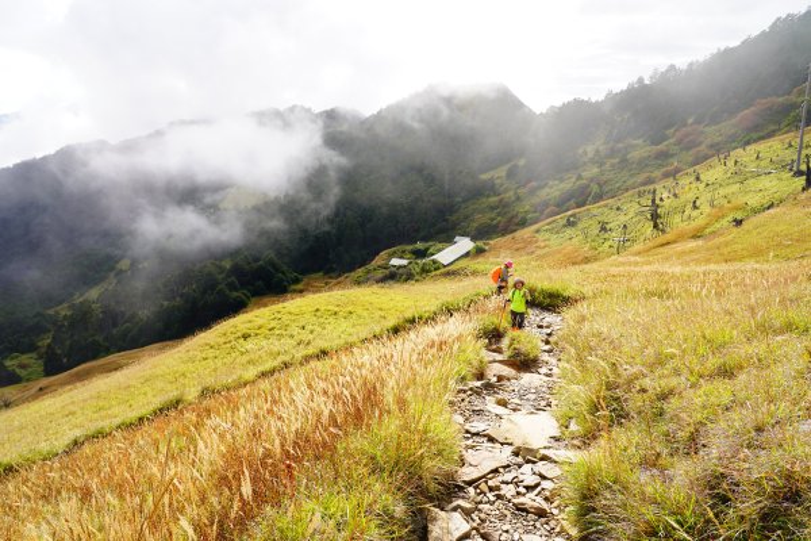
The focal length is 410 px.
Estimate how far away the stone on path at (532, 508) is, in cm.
358.2
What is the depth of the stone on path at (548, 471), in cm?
407.4
